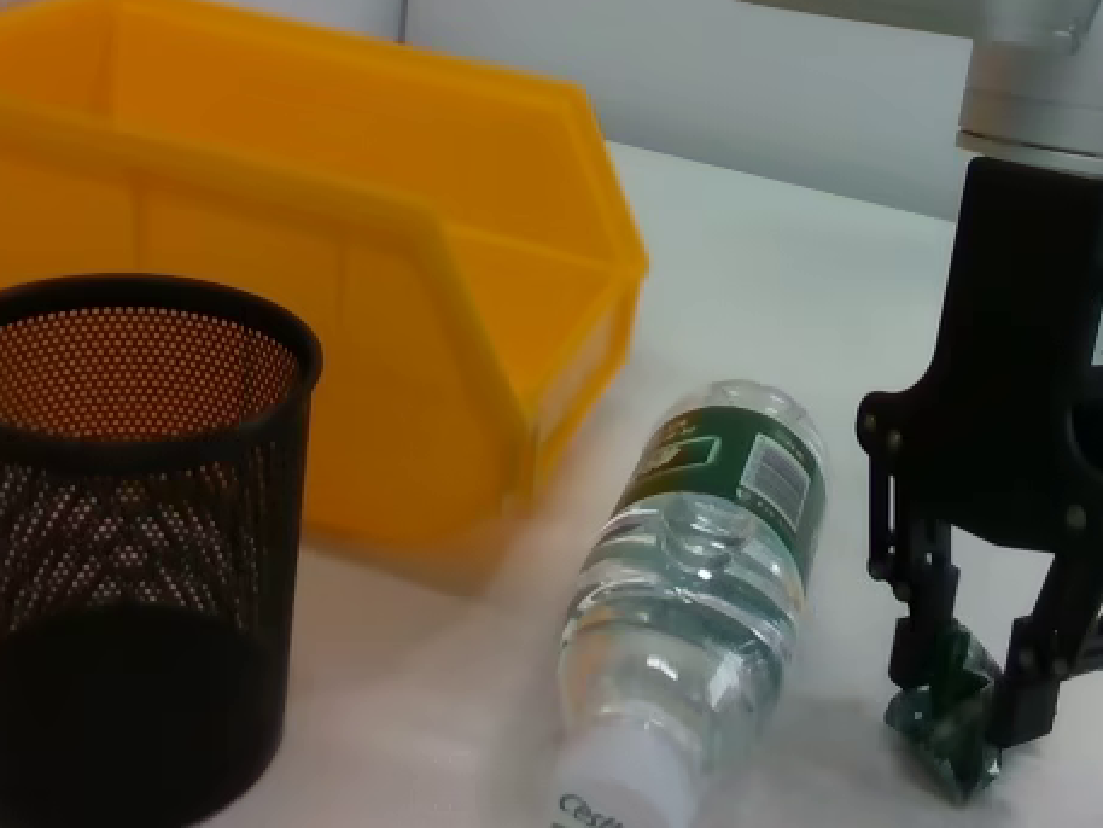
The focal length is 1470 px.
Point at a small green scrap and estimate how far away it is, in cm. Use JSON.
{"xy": [944, 737], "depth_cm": 38.9}
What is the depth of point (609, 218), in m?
0.525
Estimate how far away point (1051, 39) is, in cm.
29.9
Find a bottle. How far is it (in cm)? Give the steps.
Position in the image: (681, 597)
Endpoints: (578, 584), (794, 642)
Span in pixels = sqrt((794 - 578)**2 + (642 - 584)**2) = 224 px
Physical span ~ 5.7 cm
Depth = focal length * physical span / span in pixels = 1470 * 5.7 / 224 = 37.4 cm
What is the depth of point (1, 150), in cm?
41.7
